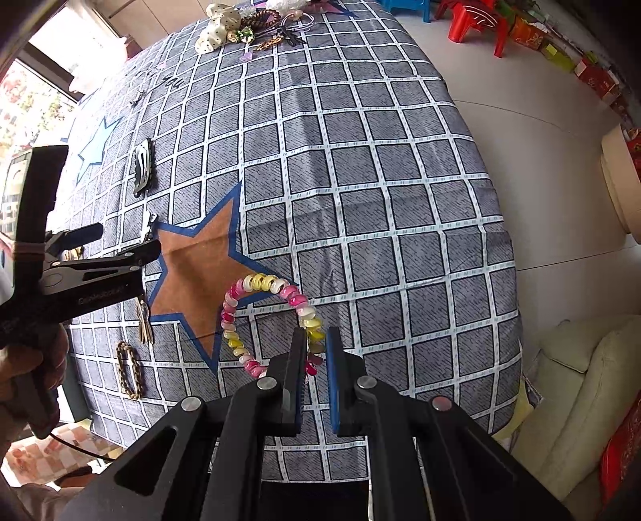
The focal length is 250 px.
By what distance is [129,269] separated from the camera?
0.432ft

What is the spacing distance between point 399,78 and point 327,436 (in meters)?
0.357

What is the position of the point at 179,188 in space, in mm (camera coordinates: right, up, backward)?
(-133, 84, -207)

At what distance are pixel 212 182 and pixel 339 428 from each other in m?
0.216

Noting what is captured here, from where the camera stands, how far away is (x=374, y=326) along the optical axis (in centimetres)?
17.7

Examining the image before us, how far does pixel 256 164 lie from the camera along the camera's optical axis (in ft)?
0.656

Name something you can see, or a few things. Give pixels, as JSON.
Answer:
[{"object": "beaded bracelet", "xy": [256, 281]}]

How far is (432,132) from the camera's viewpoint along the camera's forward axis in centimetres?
18.2

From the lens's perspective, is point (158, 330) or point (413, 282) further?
point (158, 330)

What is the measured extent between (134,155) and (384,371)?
0.355 metres

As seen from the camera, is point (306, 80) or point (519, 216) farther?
point (519, 216)

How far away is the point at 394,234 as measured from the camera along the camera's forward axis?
181mm

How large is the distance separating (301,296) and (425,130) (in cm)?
19.1

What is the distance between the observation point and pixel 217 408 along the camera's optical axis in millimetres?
65

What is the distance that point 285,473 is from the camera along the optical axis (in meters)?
0.171

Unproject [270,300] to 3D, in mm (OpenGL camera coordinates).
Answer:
(-34, -21, -186)

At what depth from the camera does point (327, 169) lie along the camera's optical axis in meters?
0.191

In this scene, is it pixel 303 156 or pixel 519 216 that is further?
pixel 519 216
